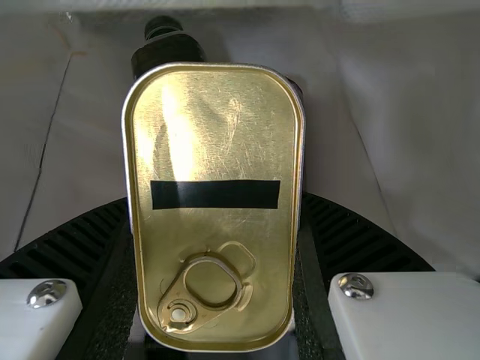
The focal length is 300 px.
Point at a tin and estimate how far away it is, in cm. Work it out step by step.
Pixel: (218, 150)
Opposite edges: (129, 207), (298, 207)
Size in pixels = 298 - 129 = 169 px
True size ≈ 5.3 cm
Distance from the camera = focal length × true size / size in pixels = 300 × 5.3 / 169 = 9.4 cm
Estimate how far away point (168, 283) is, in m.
0.097
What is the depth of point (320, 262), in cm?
7.8
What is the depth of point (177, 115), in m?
0.088
